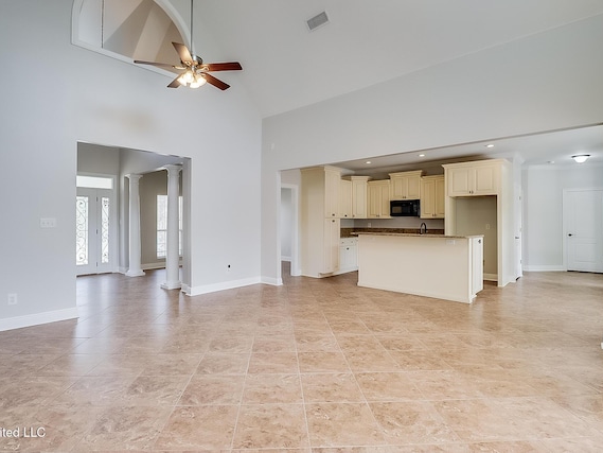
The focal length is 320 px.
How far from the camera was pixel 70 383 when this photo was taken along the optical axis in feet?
7.65

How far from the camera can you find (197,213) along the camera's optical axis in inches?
208

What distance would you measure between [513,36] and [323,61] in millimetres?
2369

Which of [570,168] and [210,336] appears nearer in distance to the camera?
[210,336]

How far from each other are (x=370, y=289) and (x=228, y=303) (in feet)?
8.57

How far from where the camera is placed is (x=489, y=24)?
3.58 metres

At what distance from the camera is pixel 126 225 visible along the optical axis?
752 centimetres

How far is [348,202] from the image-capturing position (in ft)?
25.9

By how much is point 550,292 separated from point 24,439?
7132mm

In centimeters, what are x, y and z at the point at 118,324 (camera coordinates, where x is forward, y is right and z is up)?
(376, -222, -118)

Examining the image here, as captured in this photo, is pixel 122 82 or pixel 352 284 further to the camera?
pixel 352 284

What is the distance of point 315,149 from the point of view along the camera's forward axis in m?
5.56

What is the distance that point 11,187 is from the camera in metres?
3.53

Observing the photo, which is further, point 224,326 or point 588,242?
point 588,242

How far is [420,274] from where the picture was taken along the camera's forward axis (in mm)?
5293

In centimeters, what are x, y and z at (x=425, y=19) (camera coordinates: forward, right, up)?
(378, 145, 243)

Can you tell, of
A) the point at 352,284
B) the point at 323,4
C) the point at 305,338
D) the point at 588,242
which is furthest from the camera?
the point at 588,242

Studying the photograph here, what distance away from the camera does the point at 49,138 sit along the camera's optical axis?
377 centimetres

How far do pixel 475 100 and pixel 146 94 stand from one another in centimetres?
449

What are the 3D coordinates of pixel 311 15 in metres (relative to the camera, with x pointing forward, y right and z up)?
(4.26, 0.12, 2.83)

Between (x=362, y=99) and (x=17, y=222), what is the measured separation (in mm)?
4849

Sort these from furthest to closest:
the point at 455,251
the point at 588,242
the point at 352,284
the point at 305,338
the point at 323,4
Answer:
the point at 588,242 → the point at 352,284 → the point at 455,251 → the point at 323,4 → the point at 305,338

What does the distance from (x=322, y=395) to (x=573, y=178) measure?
9195 mm
